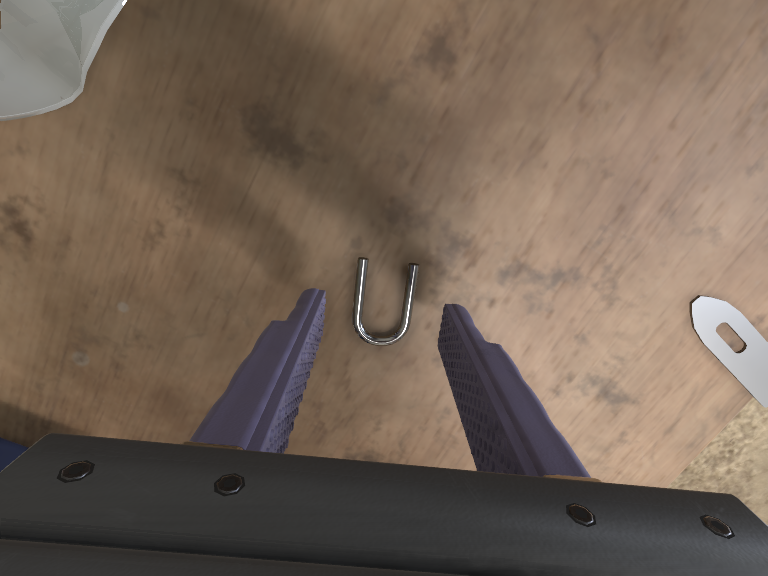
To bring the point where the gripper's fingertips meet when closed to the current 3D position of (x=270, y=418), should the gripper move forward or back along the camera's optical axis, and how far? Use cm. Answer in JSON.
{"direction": "back", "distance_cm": 10.6}

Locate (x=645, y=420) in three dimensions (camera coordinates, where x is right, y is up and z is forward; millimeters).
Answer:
(167, -85, 262)

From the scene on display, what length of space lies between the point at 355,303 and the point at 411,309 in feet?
0.104

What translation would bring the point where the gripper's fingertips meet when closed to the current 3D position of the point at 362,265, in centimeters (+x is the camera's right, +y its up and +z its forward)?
(-1.1, 2.8, 1.4)

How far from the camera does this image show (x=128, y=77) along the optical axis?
19.8 cm

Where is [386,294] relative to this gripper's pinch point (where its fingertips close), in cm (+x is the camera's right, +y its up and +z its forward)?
(0.2, 1.2, 2.6)

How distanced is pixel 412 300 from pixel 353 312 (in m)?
0.034

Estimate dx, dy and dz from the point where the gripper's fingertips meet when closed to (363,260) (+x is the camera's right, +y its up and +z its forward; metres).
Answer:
(-0.010, 0.030, 0.013)

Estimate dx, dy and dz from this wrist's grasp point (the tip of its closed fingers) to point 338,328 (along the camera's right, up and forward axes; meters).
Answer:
(-0.026, -0.008, 0.031)

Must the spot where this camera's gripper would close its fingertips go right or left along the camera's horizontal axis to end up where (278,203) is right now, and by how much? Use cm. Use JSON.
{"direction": "left", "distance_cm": 5.5}

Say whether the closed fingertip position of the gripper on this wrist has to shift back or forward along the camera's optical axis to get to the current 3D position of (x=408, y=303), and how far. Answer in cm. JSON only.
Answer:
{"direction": "forward", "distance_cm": 2.1}

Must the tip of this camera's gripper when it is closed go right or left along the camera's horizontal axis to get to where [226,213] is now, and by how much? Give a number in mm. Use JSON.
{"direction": "left", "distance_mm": 83}

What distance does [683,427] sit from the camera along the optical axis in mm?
264

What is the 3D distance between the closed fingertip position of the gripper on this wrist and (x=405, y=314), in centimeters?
2.7

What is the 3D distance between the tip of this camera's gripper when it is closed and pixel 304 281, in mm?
53

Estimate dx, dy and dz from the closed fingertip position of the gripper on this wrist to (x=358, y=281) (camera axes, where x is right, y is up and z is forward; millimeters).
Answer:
(-13, 19, 17)

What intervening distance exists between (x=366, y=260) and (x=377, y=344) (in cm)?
5.0

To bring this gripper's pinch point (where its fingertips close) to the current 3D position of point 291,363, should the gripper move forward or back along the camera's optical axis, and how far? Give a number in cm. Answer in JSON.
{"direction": "back", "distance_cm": 7.9}

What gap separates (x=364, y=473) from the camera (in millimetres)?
72

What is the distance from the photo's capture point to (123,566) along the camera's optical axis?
5.1cm
